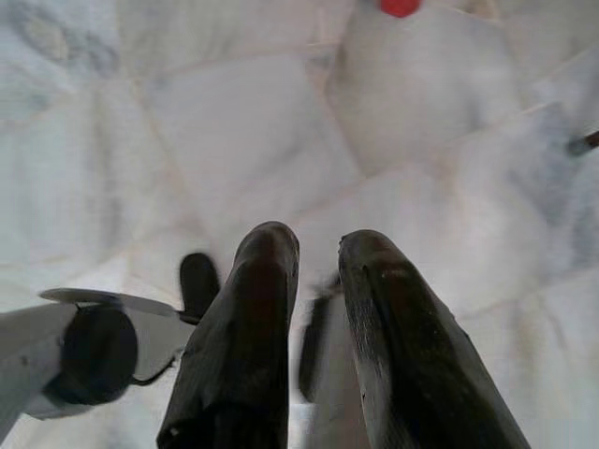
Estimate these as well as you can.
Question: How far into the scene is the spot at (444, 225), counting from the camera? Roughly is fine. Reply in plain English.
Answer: The spot at (444, 225) appears at a camera distance of 64 centimetres.

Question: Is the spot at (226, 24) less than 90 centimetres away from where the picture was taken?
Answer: Yes.

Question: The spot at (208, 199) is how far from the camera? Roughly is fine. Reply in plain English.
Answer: The spot at (208, 199) lies at roughly 67 centimetres from the camera.

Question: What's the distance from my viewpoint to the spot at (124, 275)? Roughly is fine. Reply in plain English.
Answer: The photo places the spot at (124, 275) at a depth of 68 centimetres.

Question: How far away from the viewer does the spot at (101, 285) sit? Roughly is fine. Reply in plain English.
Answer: The range from the camera to the spot at (101, 285) is 68 centimetres.

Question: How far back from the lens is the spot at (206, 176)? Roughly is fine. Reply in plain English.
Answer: The camera sees the spot at (206, 176) at a depth of 67 centimetres.

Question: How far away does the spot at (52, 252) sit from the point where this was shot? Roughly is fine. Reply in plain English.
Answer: The range from the camera to the spot at (52, 252) is 69 centimetres.

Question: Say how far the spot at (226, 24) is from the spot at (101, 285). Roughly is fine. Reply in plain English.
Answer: The actual distance between the spot at (226, 24) and the spot at (101, 285) is close to 52 centimetres.

